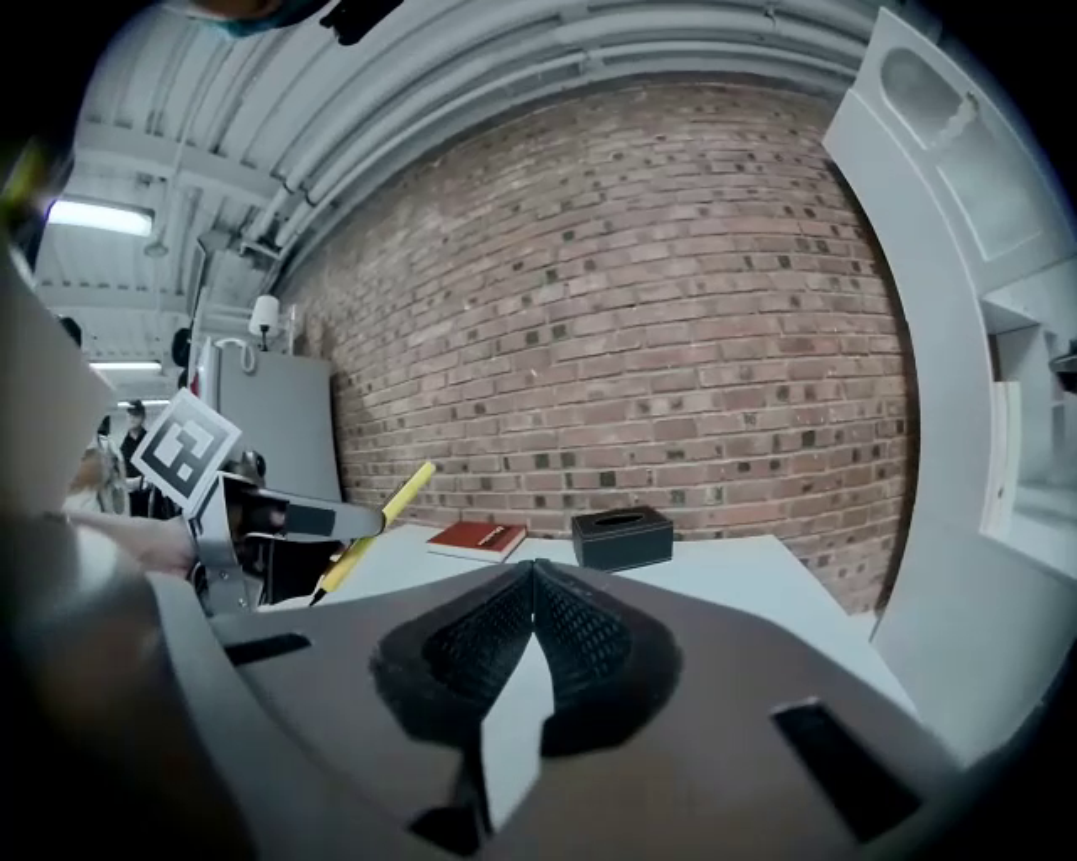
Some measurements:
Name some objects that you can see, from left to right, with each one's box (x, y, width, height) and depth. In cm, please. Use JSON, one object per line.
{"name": "red book", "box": [427, 521, 100, 42], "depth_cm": 62.8}
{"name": "black tissue box", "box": [572, 506, 101, 66], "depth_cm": 47.6}

